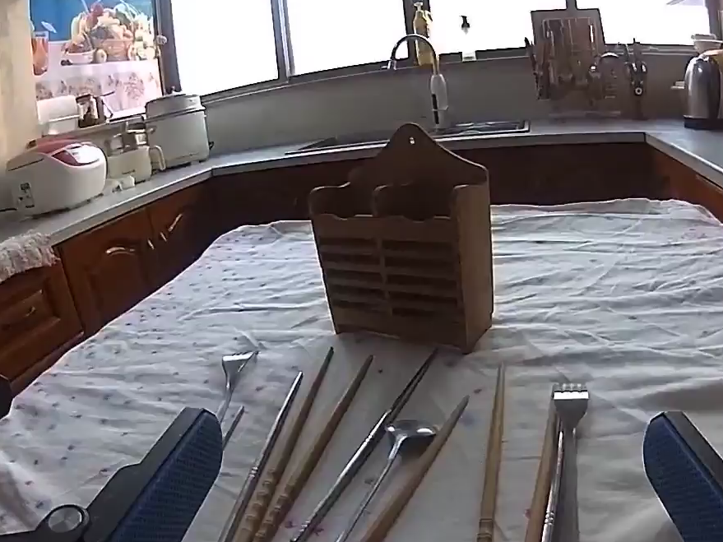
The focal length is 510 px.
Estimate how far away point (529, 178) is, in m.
1.469
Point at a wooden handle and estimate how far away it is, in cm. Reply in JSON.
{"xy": [303, 474], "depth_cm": 29.3}
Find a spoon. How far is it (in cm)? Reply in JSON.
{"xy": [408, 433], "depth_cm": 31.9}
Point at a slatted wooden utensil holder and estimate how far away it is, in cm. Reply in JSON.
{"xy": [403, 237], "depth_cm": 41.3}
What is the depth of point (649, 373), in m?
0.352
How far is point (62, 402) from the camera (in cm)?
38.1
